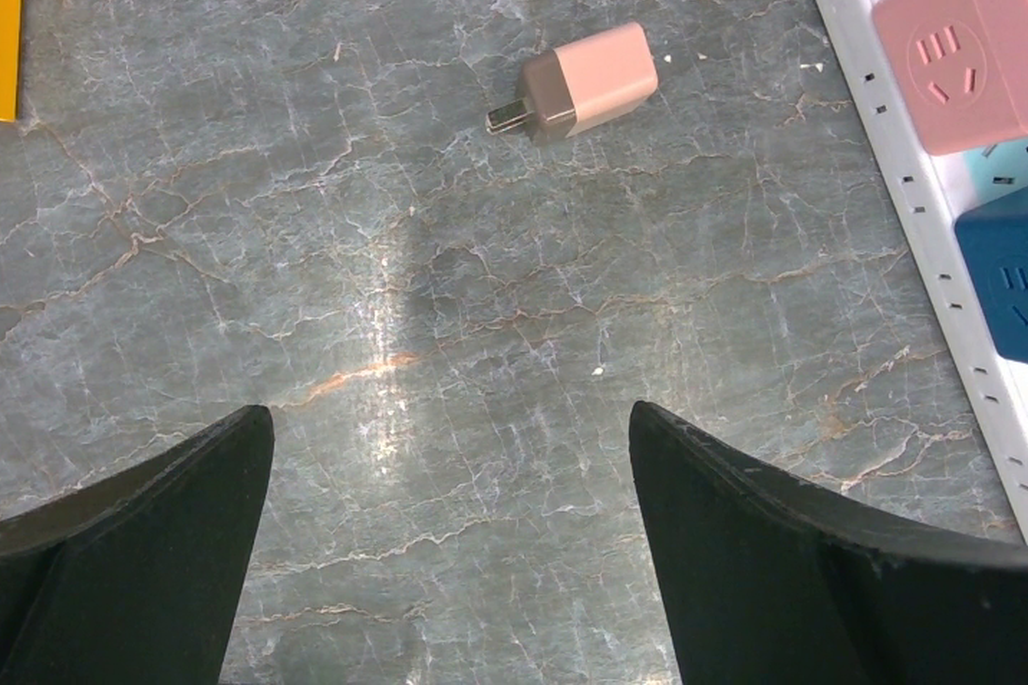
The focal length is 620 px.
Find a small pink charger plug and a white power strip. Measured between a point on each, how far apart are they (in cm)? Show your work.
Small pink charger plug: at (587, 81), depth ≈ 21.6 cm
White power strip: at (939, 185), depth ≈ 22.6 cm
Gap across the image ≈ 13.6 cm
Depth gap = 22.6 - 21.6 = 1.0 cm
Distance = √(gap across the image² + depth gap²) = √(13.6² + 1.0²) = 13.6 cm
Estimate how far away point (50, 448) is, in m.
0.292
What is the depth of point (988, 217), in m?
0.212
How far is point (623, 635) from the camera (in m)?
0.291
